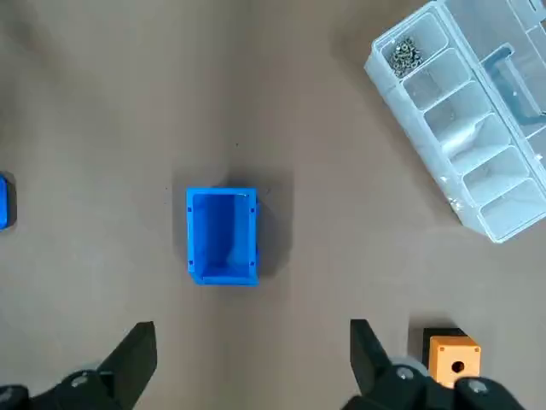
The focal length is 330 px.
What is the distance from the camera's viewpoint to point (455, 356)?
0.55 m

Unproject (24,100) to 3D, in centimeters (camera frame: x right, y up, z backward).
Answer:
(-46.4, 19.7, -60.9)

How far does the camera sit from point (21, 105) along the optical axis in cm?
61.1

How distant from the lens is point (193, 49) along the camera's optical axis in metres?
0.58

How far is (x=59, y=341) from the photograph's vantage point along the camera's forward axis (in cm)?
66.1

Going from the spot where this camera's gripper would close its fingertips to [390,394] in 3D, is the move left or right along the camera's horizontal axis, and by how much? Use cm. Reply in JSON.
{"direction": "right", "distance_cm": 3.9}

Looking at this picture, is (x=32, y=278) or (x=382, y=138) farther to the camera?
(x=32, y=278)

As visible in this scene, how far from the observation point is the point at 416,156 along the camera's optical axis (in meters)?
0.58

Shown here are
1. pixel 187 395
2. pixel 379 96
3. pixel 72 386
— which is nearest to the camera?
pixel 72 386

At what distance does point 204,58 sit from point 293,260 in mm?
396

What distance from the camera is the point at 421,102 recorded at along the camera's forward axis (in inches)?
21.98

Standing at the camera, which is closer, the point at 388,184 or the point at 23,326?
the point at 388,184

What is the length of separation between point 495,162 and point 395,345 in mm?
370

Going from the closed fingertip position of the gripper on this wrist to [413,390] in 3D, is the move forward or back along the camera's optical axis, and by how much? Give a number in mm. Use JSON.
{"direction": "back", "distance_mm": 67}

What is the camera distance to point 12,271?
0.65 meters

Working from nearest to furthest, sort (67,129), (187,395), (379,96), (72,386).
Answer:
(72,386), (379,96), (67,129), (187,395)

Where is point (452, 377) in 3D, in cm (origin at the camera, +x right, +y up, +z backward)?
(30.6, -29.4, -56.1)

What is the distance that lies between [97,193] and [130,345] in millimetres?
584

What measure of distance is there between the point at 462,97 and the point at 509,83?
0.07 m

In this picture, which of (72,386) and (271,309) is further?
(271,309)

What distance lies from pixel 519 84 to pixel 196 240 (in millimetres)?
564

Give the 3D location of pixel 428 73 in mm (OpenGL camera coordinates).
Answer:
(257, 221, -546)

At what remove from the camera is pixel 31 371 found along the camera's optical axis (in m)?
0.67

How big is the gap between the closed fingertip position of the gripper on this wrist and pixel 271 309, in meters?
0.49

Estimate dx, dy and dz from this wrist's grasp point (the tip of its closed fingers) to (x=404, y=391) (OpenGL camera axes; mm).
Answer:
(44, 5, 68)

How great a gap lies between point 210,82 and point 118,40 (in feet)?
0.60

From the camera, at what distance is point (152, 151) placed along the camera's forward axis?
0.61m
